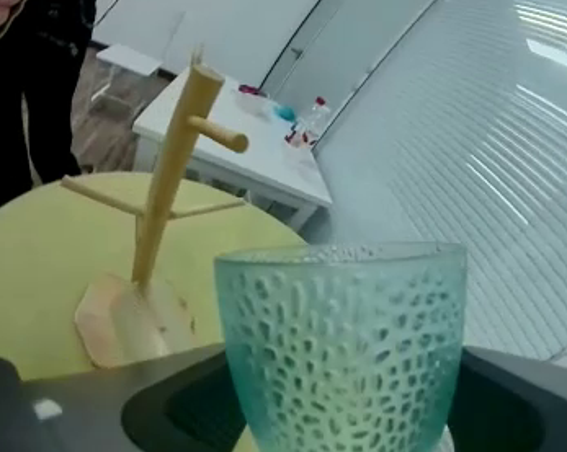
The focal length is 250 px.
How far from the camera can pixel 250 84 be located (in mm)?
2670

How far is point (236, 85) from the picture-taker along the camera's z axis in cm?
112.8

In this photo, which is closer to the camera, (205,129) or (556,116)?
(205,129)

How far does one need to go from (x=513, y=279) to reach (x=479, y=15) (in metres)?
0.820

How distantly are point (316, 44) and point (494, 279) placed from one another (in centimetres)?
189.7

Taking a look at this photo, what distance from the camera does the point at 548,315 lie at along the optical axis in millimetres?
251

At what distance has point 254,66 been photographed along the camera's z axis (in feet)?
8.296

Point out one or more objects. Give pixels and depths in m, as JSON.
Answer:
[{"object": "green cup", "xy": [343, 382], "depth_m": 0.049}, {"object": "mug tree", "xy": [164, 196], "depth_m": 0.185}]

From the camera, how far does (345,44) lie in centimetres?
114.9

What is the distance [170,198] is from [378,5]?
151.2 cm

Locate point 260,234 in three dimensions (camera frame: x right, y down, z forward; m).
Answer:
(-0.055, 0.019, 0.600)

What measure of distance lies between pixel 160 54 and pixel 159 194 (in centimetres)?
227.2

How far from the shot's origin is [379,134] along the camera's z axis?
75.5 centimetres

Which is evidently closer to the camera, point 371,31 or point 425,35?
point 425,35

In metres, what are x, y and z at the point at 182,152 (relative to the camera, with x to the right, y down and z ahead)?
(-0.068, -0.048, 0.163)

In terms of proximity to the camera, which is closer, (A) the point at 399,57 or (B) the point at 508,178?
(B) the point at 508,178

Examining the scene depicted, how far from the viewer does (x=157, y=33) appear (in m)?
1.634

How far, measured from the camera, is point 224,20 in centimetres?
218.1
